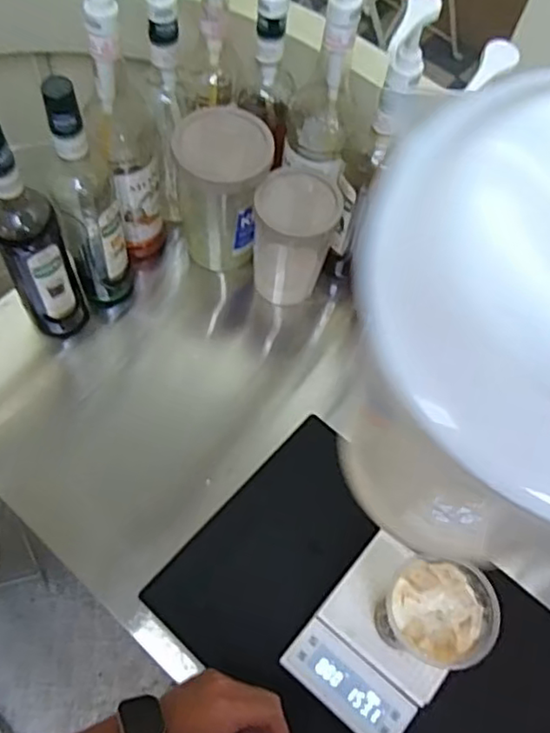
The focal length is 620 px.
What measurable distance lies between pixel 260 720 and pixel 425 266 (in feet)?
1.558

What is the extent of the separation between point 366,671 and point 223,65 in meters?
0.709

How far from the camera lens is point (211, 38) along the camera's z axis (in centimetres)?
73.2

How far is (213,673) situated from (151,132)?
589 mm

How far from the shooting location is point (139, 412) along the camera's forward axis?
1.104 metres

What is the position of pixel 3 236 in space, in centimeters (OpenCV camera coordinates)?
(-28.1, -13.4, 63.2)

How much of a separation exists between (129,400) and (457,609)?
0.690 metres

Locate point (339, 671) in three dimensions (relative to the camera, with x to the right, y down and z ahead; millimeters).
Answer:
(65, 310, 626)

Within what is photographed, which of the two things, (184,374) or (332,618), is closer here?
(332,618)

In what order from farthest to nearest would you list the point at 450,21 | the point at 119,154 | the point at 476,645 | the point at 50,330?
1. the point at 450,21
2. the point at 50,330
3. the point at 119,154
4. the point at 476,645

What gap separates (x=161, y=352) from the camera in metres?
1.139

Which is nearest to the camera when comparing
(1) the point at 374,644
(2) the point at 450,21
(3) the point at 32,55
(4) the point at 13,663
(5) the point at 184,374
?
(1) the point at 374,644

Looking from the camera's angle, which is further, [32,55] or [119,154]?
[32,55]

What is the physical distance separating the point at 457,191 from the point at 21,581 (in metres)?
1.454

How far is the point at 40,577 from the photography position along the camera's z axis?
1.390 metres

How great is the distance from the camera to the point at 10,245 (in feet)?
2.120

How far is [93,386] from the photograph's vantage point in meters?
1.009

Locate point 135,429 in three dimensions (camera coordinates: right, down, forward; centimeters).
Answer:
(-25.1, 11.3, 109.6)

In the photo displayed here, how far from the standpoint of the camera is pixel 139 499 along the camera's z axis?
1.044 m

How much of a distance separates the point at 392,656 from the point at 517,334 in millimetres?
540

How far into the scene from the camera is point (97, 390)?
101.8 centimetres

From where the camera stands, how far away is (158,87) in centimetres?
72.4

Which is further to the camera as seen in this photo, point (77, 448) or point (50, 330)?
point (77, 448)
